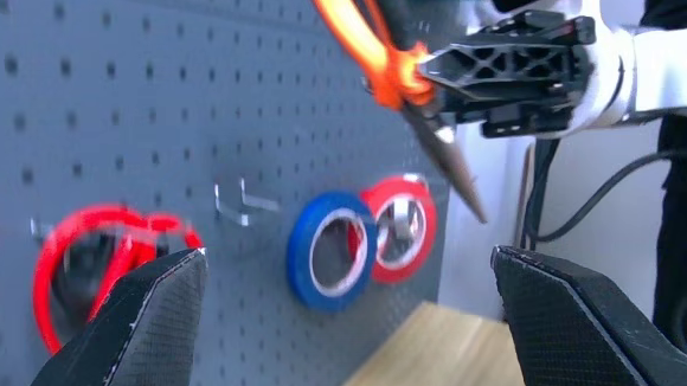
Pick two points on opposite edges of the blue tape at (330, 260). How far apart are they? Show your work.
Real size ≈ 11.4 cm
Edges: (328, 311), (335, 192)
Size in the image = √((335 - 328)² + (311 - 192)²) = 119 px
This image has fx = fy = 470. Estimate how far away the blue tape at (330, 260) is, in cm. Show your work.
Distance from the camera = focal length · real size / size in the image = 470 · 11.4 / 119 = 45.0 cm
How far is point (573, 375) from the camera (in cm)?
7.4
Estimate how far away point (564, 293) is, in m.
0.077
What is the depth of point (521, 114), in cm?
23.0
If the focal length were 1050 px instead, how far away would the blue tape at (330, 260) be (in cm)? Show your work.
Distance from the camera = focal length · real size / size in the image = 1050 · 11.4 / 119 = 100.6 cm
